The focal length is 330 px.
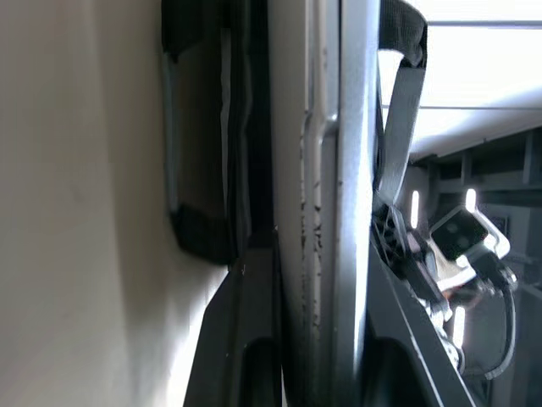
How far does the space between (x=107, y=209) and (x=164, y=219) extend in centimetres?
2.8

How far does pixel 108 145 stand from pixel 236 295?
53mm

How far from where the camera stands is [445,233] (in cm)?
29.5

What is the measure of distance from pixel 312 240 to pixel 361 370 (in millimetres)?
27

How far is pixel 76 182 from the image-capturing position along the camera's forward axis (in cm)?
7.7

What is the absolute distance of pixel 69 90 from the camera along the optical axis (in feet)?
0.241

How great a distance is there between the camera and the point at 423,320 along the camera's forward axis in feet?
0.212

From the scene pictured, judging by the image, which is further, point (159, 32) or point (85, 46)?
point (159, 32)

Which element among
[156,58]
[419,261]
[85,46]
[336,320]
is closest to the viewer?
[336,320]

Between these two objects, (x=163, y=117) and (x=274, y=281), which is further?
(x=163, y=117)

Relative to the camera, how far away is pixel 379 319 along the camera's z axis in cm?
6.2

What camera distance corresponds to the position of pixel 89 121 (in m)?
0.080

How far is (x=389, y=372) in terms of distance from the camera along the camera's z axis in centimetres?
6.1

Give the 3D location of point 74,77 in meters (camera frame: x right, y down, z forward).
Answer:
(-0.044, -0.028, 0.075)

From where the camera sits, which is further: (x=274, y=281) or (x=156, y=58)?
(x=156, y=58)

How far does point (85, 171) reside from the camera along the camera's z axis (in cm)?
8.0

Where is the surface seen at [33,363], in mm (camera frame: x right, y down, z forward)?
(-48, 33, 67)

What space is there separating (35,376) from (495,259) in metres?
0.314

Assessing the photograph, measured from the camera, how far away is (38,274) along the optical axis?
0.068 m

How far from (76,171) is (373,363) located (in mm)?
75

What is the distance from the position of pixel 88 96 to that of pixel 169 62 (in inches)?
1.61

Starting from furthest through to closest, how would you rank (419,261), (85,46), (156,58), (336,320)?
(419,261) → (156,58) → (85,46) → (336,320)

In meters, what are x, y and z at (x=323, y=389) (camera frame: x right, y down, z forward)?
(0.009, 0.034, 0.060)
